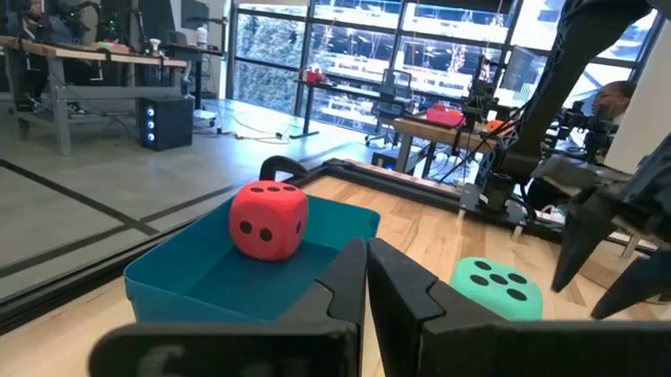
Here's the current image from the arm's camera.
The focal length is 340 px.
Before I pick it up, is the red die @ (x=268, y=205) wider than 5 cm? yes
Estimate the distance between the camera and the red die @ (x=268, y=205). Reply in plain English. I'd say 39.6 cm.
